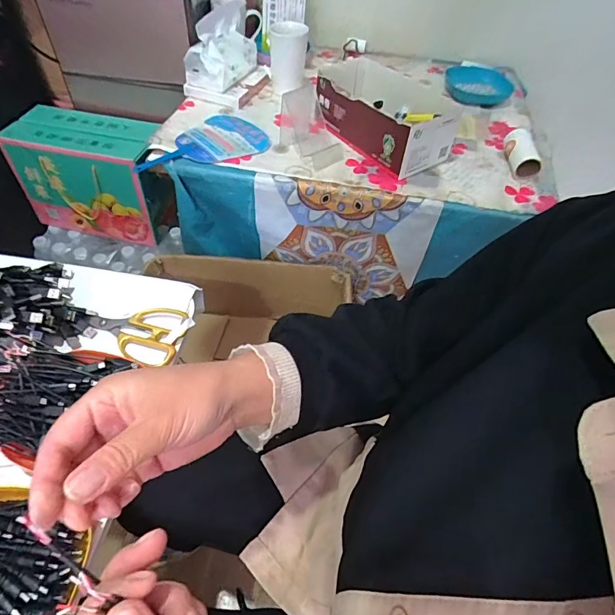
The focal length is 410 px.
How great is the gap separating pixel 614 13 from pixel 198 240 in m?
1.065

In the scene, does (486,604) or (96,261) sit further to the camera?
(96,261)

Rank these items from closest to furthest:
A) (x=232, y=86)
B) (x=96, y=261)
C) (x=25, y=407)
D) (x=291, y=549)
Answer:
(x=25, y=407) → (x=291, y=549) → (x=232, y=86) → (x=96, y=261)

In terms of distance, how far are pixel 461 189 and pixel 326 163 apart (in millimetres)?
237

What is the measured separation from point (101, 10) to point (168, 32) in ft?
0.465

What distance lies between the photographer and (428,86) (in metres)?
0.926

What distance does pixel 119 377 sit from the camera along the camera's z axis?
0.830 feet

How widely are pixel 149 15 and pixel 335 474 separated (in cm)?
86.9

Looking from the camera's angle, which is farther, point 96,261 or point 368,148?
point 96,261

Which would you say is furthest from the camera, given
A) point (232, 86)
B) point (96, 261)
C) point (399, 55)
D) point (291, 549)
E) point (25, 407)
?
point (399, 55)

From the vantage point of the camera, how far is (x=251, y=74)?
0.899 metres

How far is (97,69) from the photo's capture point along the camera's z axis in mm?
895

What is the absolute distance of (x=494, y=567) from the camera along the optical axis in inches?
8.55

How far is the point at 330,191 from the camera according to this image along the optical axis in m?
0.715

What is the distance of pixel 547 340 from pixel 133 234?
3.160 ft

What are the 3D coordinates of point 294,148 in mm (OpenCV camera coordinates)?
(-26, -292, 765)

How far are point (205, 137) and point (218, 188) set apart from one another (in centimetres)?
10.9

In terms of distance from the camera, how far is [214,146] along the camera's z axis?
0.749m

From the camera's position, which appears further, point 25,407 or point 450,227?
point 450,227

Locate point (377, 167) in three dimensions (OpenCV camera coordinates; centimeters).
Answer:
(12.2, -24.7, 74.3)

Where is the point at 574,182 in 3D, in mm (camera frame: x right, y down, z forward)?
(816, -383, 1330)

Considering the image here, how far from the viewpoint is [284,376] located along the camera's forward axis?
309 millimetres

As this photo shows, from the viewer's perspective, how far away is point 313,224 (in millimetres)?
768
